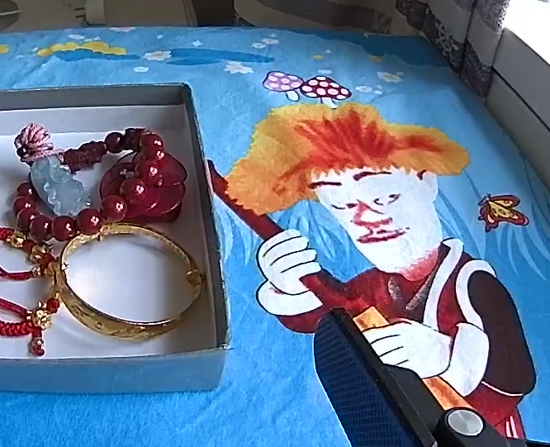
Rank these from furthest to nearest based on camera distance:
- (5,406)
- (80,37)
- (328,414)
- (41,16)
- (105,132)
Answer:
(41,16), (80,37), (105,132), (328,414), (5,406)

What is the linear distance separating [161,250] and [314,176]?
0.336 ft

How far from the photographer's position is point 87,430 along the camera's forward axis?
0.171m

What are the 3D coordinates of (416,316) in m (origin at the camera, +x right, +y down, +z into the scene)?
(0.070, 0.044, 0.238)

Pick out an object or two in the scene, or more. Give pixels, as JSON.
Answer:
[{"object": "gold bangle", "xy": [132, 279]}]

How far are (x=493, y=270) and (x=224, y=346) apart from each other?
16.9 cm

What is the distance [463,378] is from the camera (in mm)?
216

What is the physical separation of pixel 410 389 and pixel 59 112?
0.839 feet

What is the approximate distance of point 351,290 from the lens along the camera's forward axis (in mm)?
240

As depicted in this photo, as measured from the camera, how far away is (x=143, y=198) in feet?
0.715

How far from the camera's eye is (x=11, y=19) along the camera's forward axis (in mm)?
683

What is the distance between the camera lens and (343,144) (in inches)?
12.68

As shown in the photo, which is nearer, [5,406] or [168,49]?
[5,406]

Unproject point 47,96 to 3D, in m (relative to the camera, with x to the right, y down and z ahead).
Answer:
(-0.128, -0.073, 0.264)

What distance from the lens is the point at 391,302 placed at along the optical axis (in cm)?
24.0

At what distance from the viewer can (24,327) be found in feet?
0.615

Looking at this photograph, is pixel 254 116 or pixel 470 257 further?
pixel 254 116
